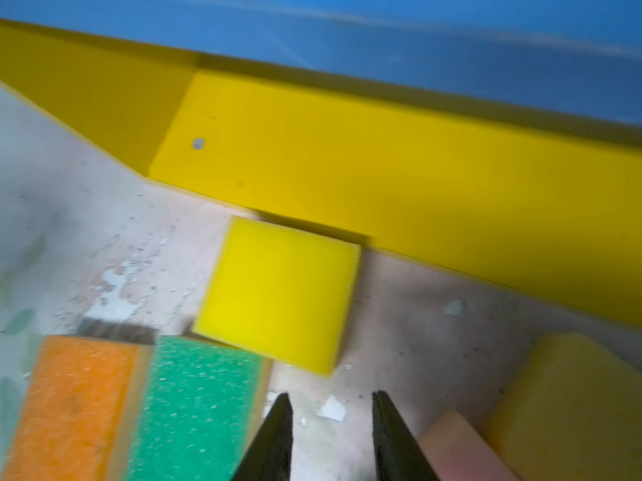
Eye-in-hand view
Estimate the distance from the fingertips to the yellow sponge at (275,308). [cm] 7.5cm
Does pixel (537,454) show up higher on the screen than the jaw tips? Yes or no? no
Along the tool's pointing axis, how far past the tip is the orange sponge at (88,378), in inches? 2.4in
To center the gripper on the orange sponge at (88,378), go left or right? left
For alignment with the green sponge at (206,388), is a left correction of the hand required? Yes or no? yes
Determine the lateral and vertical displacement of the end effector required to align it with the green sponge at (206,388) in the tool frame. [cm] left 7.2cm, down 5.5cm
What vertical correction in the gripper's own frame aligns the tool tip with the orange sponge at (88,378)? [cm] down 5.9cm
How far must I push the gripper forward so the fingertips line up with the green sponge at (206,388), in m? 0.050m
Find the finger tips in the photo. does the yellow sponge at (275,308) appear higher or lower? higher
